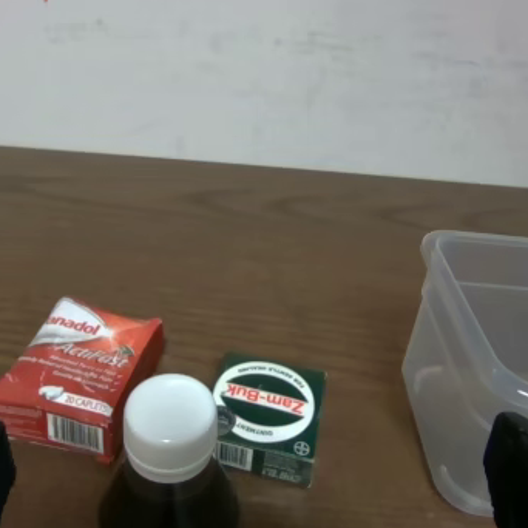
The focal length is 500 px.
### Suppose the red box seen at (56, 400) moved straight down the image without any sideways drift. Would it end up in the left half of the frame?
yes

### If this photo were turned upside down, which would then appear lower in it: the white cap seen at (169, 412) or the dark bottle seen at (169, 500)?
the white cap

### If the items were listed from top to bottom as they appear in the image, would the white cap seen at (169, 412) come after the dark bottle seen at (169, 500)?
no

